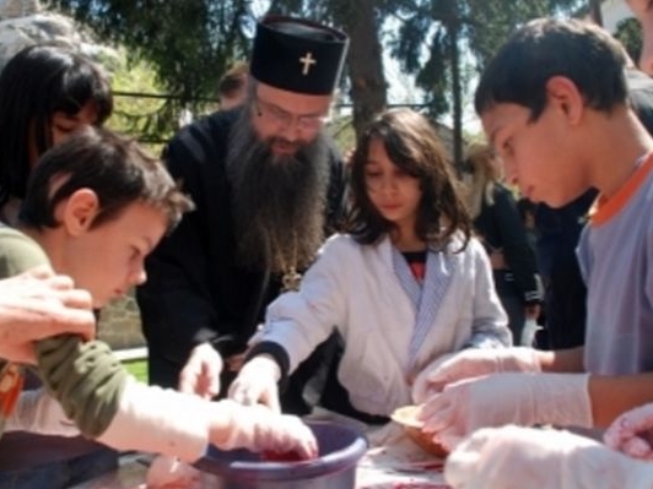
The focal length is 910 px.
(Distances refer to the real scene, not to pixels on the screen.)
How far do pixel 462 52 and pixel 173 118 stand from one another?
3.23m

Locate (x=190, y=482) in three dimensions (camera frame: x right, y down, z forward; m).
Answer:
(-0.27, 0.47, 1.81)

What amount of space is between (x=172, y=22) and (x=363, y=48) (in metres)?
1.95

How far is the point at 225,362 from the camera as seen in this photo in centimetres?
267

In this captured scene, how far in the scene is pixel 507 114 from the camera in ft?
6.15

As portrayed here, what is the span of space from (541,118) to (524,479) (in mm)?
967

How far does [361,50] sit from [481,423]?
312 inches

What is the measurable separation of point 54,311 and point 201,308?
1475 millimetres

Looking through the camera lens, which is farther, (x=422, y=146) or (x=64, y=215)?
(x=422, y=146)

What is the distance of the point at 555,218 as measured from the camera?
291cm

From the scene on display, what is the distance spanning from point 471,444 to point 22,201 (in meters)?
1.50

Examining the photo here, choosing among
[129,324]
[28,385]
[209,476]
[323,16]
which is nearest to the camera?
[209,476]

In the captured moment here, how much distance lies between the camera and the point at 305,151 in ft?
10.3

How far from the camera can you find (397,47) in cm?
968

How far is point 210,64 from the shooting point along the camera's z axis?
9473mm

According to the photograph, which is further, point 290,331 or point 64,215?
point 290,331

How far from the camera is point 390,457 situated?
210 cm

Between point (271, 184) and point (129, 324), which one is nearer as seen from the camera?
point (271, 184)

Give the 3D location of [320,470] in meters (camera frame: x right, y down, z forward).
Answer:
(-0.01, 0.39, 1.58)

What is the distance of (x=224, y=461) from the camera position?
5.38 feet

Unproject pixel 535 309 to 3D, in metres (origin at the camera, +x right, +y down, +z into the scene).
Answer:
(1.28, 0.40, 5.61)

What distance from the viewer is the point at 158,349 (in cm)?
279

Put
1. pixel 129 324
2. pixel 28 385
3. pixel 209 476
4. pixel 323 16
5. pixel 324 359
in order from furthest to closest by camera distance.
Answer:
pixel 129 324, pixel 323 16, pixel 324 359, pixel 28 385, pixel 209 476
